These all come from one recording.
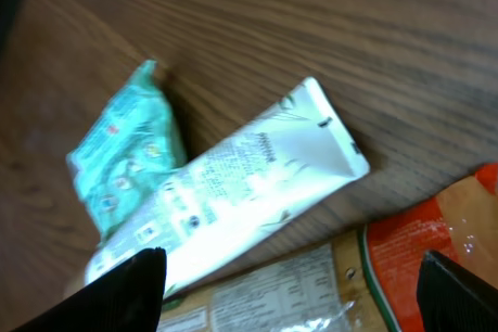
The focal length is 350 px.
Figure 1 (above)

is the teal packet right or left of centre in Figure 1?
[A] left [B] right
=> [A]
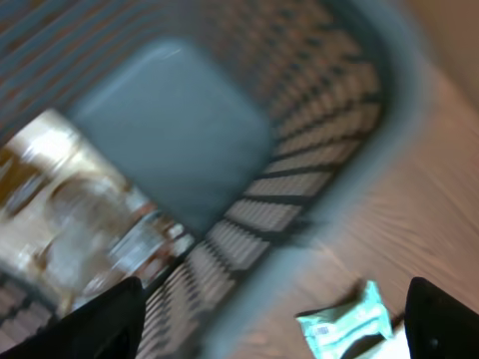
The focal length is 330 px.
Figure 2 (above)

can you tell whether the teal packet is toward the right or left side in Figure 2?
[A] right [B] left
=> [A]
